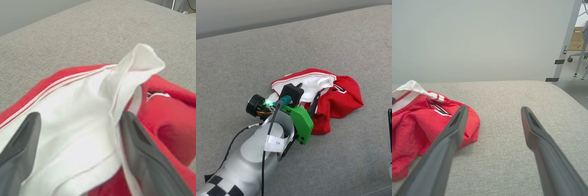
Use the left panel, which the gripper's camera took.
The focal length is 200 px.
Query: Estimate the camera's range to pixel x=33, y=5. Report lengths in centimeters. Tell me briefly.
Result: Looks like 52.0 centimetres.
Query: Tell me the distance between pixel x=149, y=108 and pixel x=19, y=91. Report lengths in centimeters. Tell me briefly.
Result: About 14.7 centimetres.
Query: Ranking pixel x=78, y=14 and pixel x=58, y=53 by distance from the camera, which comes out farther? Tell me briefly.
Result: Pixel x=78, y=14, I'd say.
Query: What's the camera depth reading for pixel x=179, y=35 in centimeters? Tell me briefly.
Result: Roughly 35.9 centimetres from the viewpoint.
